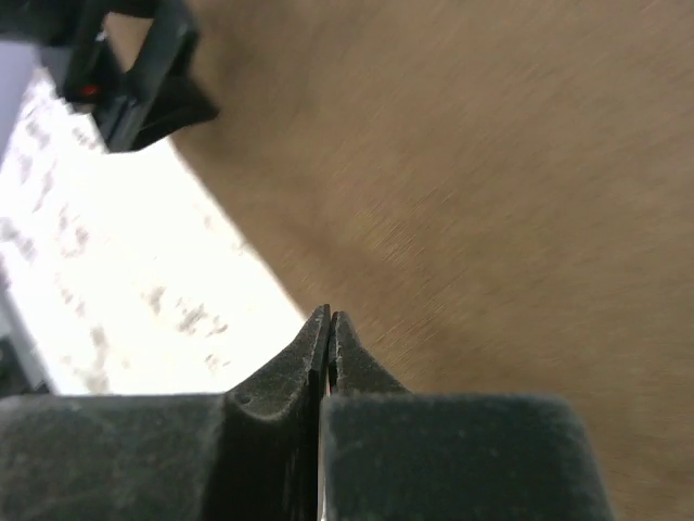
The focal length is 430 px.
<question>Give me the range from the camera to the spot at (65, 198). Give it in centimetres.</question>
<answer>The depth of the spot at (65, 198) is 42.7 cm.</answer>
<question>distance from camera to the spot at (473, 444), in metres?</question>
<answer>From where the picture was taken, the spot at (473, 444) is about 0.030 m away.</answer>
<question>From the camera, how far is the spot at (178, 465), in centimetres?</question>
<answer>The spot at (178, 465) appears at a camera distance of 3.0 cm.</answer>
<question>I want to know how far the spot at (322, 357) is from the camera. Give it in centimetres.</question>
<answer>Seen from the camera, the spot at (322, 357) lies at a depth of 9.8 cm.</answer>
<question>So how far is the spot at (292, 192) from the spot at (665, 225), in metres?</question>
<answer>In the real scene, the spot at (292, 192) and the spot at (665, 225) are separated by 0.196 m, point to point.</answer>
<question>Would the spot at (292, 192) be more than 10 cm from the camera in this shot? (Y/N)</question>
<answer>Y</answer>
